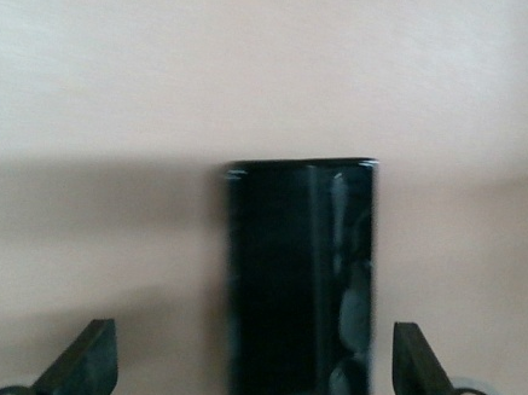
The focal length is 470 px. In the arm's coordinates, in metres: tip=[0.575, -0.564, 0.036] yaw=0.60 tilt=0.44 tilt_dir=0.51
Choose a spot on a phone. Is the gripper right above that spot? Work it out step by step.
Phone: at (300, 295)
Where the gripper would land: (232, 303)
Gap right in the picture: about 0.029 m
Gap up in the picture: about 0.000 m
Picture right, in the arm's axes = (cos(yaw), sin(yaw)) = (cos(0.60), sin(0.60)) = (0.825, 0.565)
Picture up, in the arm's axes = (-sin(yaw), cos(yaw)) = (-0.565, 0.825)
Move = gap right * picture right + gap up * picture up = 0.029 * (0.825, 0.565) + 0.000 * (-0.565, 0.825) = (0.024, 0.016) m
New position = tip + move = (0.575, -0.564) + (0.024, 0.016) = (0.599, -0.548) m
Length of the move = sqrt(0.024^2 + 0.016^2) = 0.029 m
Lined up (within 0.02 m)? 0.029 >= 0.02, so no
